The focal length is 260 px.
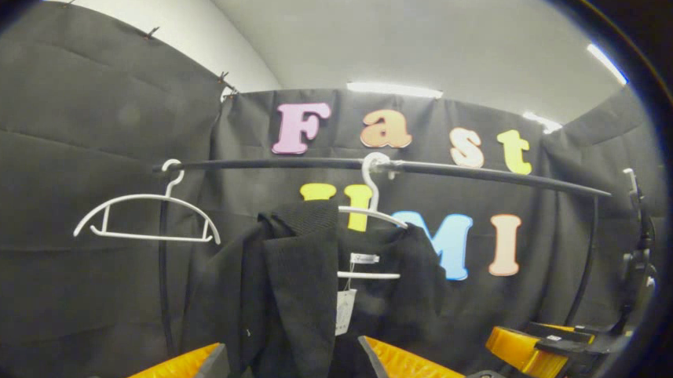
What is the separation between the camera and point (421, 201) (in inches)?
38.74

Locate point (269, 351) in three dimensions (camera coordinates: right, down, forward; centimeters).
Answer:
(-6.9, 21.3, 22.5)

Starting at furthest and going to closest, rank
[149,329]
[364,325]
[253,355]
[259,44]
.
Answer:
[259,44]
[149,329]
[364,325]
[253,355]

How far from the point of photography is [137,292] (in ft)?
2.249

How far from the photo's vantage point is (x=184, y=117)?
1.017 m

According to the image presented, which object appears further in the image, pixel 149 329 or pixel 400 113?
pixel 400 113

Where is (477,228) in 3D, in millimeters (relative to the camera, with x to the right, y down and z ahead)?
(551, 150, 851)

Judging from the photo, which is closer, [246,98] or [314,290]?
[314,290]

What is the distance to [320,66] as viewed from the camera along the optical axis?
7.936 ft

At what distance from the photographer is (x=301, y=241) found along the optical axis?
0.249m

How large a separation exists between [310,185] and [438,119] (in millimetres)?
717

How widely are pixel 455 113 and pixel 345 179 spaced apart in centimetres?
67.0

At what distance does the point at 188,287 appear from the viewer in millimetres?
963

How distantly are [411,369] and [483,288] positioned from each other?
89.0 centimetres

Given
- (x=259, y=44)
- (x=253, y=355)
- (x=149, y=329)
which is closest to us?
(x=253, y=355)

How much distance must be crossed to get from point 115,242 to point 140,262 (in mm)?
153

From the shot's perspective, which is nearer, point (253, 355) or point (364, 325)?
point (253, 355)

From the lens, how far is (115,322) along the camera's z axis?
53.4 centimetres

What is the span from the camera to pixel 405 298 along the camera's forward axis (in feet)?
1.158

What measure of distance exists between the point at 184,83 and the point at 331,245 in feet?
4.198

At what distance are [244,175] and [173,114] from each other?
1.638 feet

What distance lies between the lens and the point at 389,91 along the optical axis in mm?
1252

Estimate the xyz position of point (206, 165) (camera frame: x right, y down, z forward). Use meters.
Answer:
(-0.256, -0.059, 0.450)
